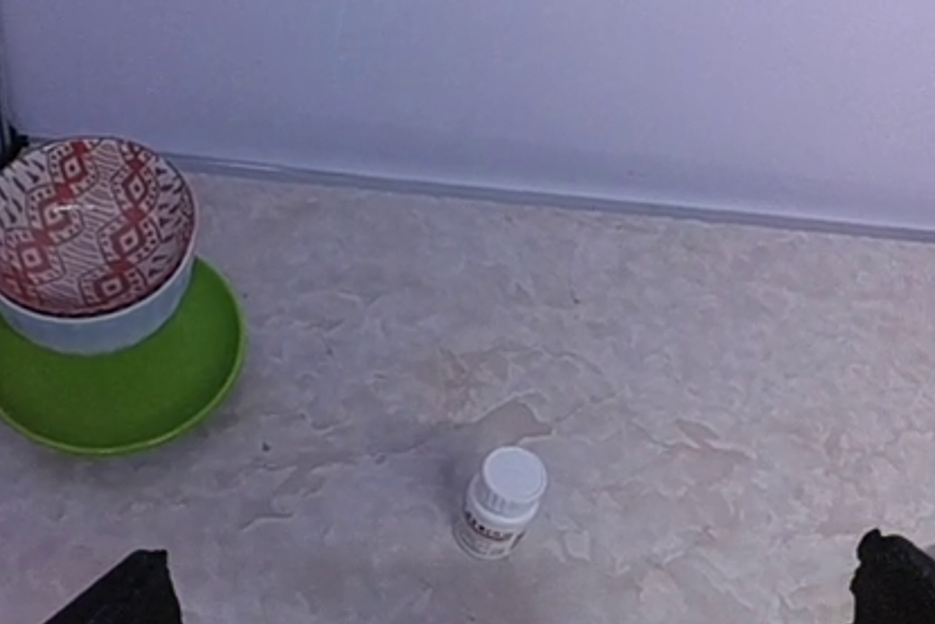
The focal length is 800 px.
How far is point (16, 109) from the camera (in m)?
0.50
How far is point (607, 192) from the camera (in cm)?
63.7
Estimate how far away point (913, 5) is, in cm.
56.3
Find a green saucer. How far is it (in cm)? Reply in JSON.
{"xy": [116, 404], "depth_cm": 36.3}
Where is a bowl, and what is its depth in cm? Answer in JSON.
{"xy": [86, 219], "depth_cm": 39.7}
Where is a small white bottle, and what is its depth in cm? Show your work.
Location: (508, 489)
Endpoints: (468, 487), (531, 518)
Apparent size = √((531 - 468)² + (518 - 487)²) = 70 px
Real size ≈ 3.1 cm
Depth = focal length × real size / apparent size = 800 × 3.1 / 70 = 35.4 cm
